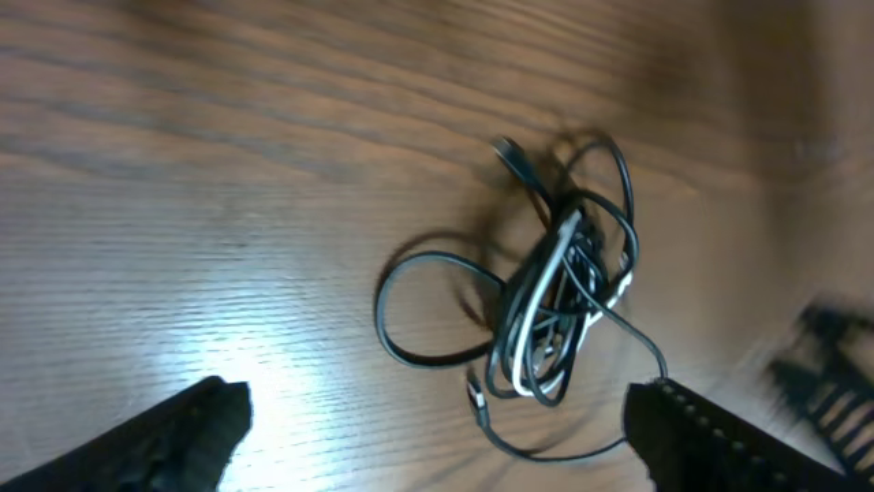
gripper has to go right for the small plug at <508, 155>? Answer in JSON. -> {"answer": true}
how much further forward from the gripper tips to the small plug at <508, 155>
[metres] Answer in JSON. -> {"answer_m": 0.169}
